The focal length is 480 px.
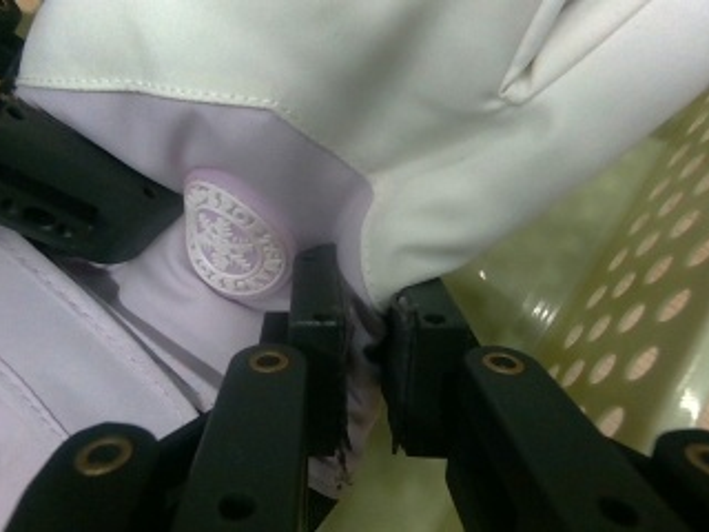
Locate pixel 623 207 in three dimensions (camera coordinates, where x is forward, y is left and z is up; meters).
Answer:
(0.188, -0.099, 0.022)

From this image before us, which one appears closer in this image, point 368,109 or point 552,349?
point 368,109

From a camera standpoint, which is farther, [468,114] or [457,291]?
[457,291]

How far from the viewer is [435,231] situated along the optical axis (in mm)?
86

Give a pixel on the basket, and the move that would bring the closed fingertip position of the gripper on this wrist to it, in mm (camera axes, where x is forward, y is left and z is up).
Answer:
(683, 222), offset (23, -89, 18)

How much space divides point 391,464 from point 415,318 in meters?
0.098

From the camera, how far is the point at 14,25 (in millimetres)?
104

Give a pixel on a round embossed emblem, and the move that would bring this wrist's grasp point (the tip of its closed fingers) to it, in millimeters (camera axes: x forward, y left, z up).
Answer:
(233, 236), offset (-24, 21, 12)

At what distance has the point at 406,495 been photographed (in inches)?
6.23

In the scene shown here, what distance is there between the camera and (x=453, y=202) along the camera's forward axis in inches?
3.26

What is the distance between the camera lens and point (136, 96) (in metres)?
0.077

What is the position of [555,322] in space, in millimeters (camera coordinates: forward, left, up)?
(175, -69, -20)

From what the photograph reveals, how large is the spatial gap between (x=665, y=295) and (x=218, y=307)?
0.100m

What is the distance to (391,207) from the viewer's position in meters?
0.085

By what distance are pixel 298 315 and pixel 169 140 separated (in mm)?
38

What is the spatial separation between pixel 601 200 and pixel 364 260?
13.6cm

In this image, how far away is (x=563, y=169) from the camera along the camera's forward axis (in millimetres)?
80

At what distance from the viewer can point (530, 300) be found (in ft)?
0.584

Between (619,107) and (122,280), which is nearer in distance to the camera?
(619,107)
